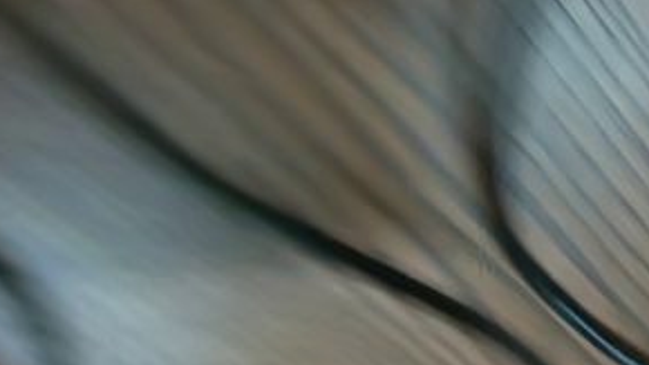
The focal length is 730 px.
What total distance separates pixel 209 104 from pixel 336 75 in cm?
2.4

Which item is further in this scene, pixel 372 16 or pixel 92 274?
pixel 92 274

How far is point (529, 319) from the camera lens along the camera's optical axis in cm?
16.0

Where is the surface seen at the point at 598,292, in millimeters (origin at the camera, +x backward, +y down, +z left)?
(-157, 25, -62)

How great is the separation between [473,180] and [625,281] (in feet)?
0.148

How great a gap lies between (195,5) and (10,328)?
7.8 cm

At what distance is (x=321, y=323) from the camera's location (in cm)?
16.1

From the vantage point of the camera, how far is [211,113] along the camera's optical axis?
0.143 meters

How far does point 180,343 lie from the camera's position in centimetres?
16.3

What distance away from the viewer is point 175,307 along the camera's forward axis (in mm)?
160

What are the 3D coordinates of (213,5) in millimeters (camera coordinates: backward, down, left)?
(-136, -30, 18)

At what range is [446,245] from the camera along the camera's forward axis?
0.502 feet

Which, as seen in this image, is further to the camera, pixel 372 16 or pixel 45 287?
pixel 45 287

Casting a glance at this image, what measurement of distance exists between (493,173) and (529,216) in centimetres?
1.3

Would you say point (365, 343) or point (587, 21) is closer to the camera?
point (587, 21)

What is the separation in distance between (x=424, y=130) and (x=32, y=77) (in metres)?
0.070

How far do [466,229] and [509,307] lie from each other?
23 millimetres

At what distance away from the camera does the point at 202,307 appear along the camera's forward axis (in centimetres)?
16.0

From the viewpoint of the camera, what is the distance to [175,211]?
0.496ft

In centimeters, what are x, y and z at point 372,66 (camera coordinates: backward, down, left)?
(-13.9, -2.1, -0.9)

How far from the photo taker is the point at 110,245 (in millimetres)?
154
